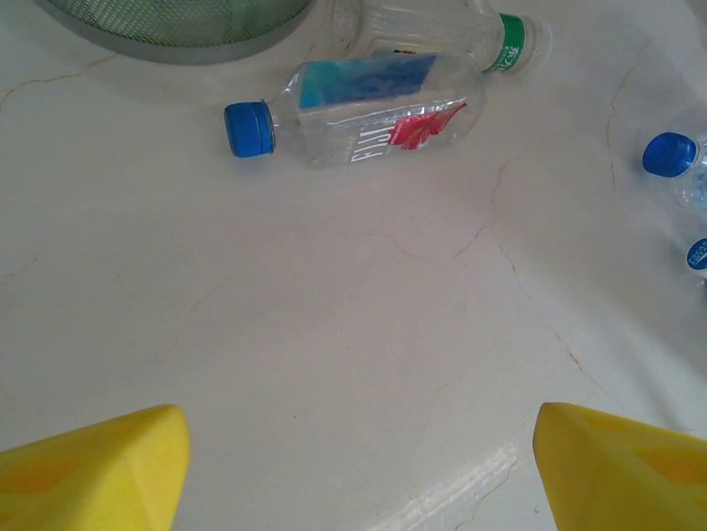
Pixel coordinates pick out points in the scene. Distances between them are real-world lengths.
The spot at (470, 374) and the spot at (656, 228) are 210 mm apart.
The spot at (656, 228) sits 347 mm from the camera.
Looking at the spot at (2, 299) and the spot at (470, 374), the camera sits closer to the spot at (2, 299).
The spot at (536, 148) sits 338 mm from the camera.
